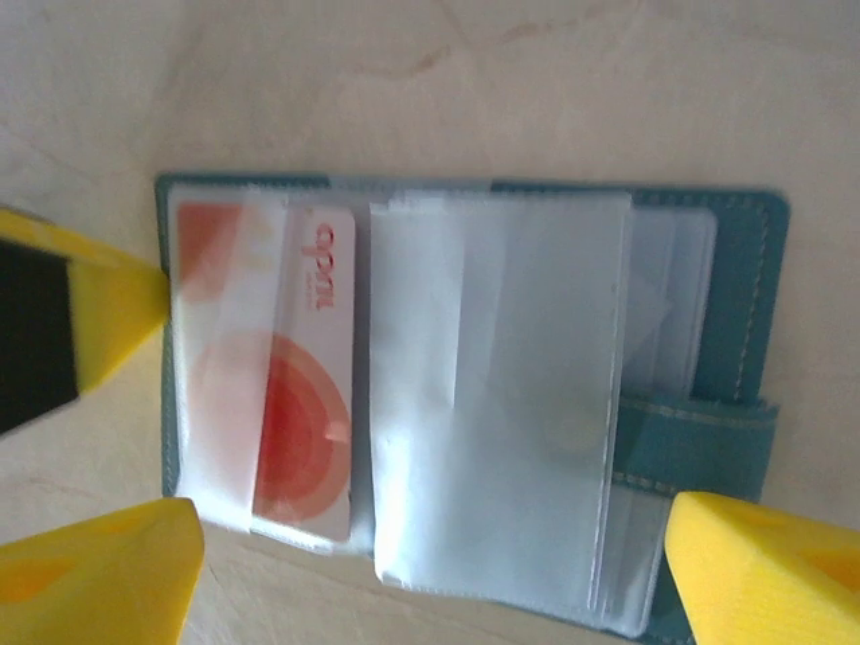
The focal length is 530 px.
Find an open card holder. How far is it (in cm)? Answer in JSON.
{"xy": [733, 309], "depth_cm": 10.8}
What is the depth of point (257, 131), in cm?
14.1
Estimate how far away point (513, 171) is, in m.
0.119
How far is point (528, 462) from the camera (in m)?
0.114
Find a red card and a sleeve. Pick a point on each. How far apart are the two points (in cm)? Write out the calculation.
Red card: at (316, 444), depth ~ 13.5 cm
Sleeve: at (230, 350), depth ~ 14.0 cm
Offset in the image plane ~ 3.4 cm
Depth offset = 14.0 - 13.5 = 0.5 cm
Straight-line distance = sqrt(offset in the image plane**2 + depth offset**2) = sqrt(3.4**2 + 0.5**2) = 3.4 cm
